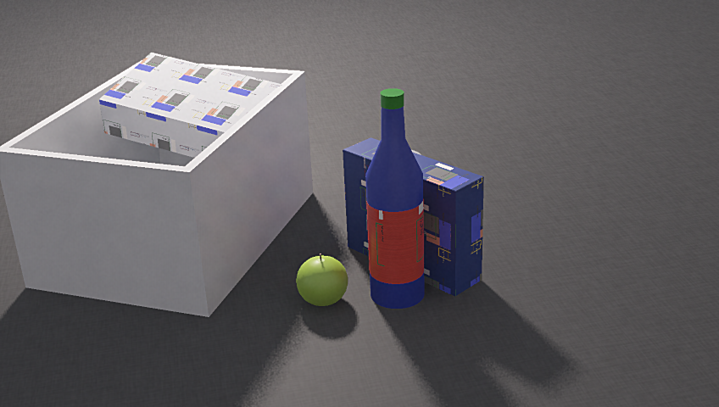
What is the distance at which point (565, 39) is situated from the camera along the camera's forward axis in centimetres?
235.5

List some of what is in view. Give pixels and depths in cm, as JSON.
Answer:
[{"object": "bottle", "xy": [395, 212], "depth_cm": 122.8}]

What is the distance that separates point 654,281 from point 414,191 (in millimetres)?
384

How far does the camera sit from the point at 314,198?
1.611 m

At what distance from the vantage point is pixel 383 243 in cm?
125.4

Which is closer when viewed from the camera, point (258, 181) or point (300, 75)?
point (258, 181)

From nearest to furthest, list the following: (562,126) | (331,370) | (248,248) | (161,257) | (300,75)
(331,370) < (161,257) < (248,248) < (300,75) < (562,126)

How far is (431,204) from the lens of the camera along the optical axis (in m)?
1.286

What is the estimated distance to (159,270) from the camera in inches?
50.70

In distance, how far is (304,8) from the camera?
2.724m

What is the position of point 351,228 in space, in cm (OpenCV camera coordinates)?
(-1.2, 3.8, 143.2)

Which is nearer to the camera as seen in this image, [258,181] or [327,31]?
[258,181]

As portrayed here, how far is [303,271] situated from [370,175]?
16.8cm

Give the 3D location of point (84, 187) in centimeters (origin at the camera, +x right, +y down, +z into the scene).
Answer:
(-37.0, -2.1, 126.5)

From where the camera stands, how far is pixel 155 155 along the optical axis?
1673mm

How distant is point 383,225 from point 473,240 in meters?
0.144

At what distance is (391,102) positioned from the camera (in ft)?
3.885

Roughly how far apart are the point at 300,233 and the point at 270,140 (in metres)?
0.164
